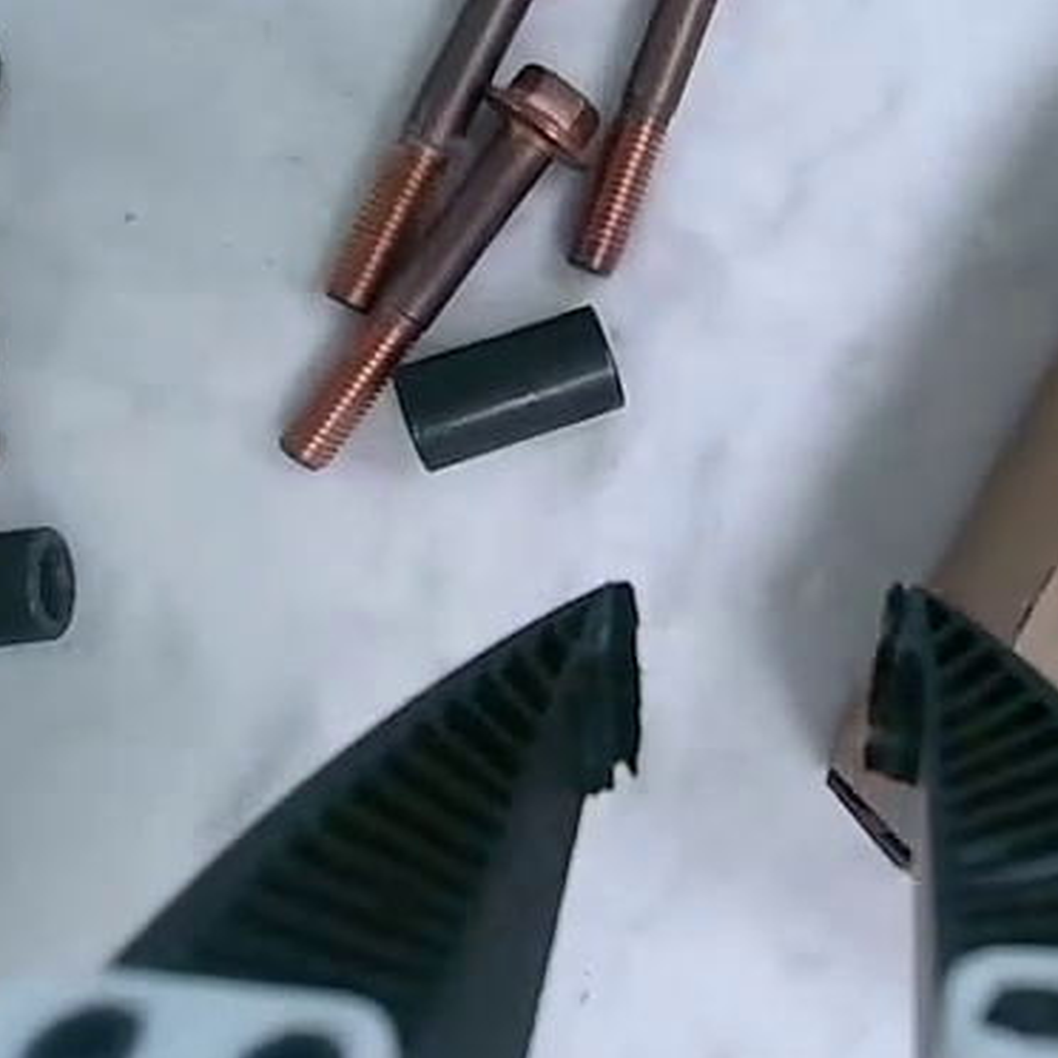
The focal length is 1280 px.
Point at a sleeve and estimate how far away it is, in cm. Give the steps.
Location: (513, 388)
Opposite edges: (404, 423), (612, 353)
Apparent size = sqrt((612 - 404)^2 + (423 - 353)^2) = 219 px
True size ≈ 3.5 cm
Distance from the camera = focal length * true size / apparent size = 1280 * 3.5 / 219 = 20.5 cm
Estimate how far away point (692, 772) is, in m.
0.223
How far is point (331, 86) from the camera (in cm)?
21.7
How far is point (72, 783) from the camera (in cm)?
21.1
